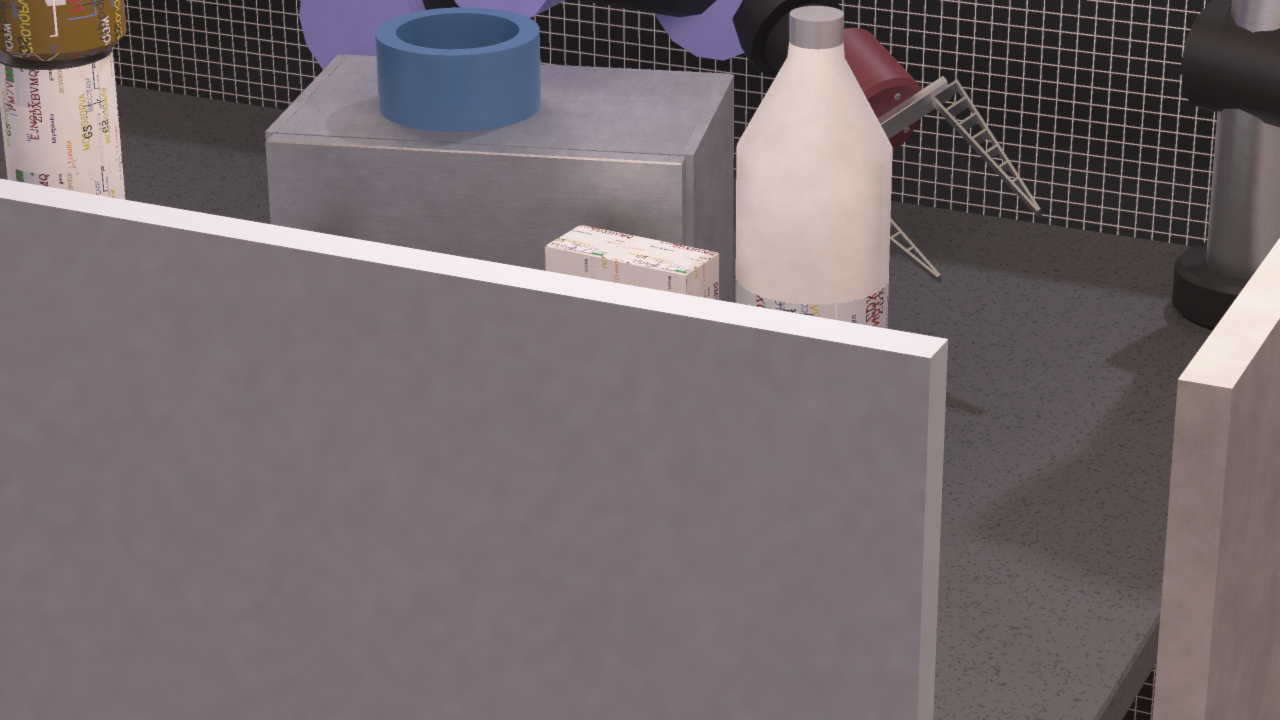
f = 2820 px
- does point (698, 150) sit closer to the lens than point (892, 306) does
- yes
- Which is closer to where the photo was taken from, point (738, 119) or point (1279, 160)?
- point (1279, 160)
- please estimate depth for point (1246, 220)
Use metres.
- about 1.92 m
- Is the separation between point (773, 31) and the camera under 4.4 m?
- yes
- How far does the camera sit from point (950, 283), in metres?
- about 2.02 m
